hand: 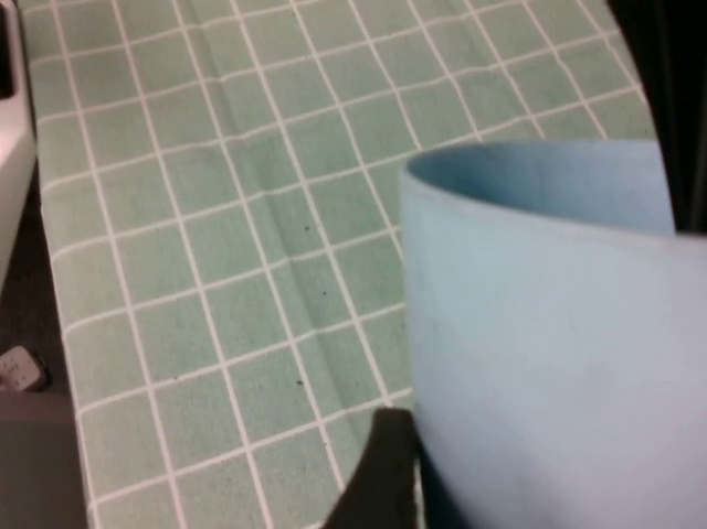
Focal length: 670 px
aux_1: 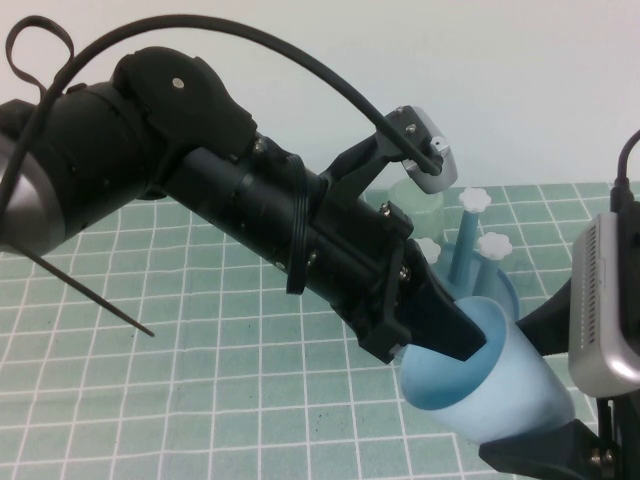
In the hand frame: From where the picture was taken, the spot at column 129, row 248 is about 37.2 cm away.
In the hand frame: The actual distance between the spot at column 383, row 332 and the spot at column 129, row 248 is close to 14.8 cm.
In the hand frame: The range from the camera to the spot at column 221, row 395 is 33.9 cm.
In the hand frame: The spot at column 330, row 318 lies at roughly 35.6 cm from the camera.
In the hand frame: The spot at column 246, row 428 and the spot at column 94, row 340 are 9.4 cm apart.
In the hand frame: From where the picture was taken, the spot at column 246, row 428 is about 33.2 cm away.
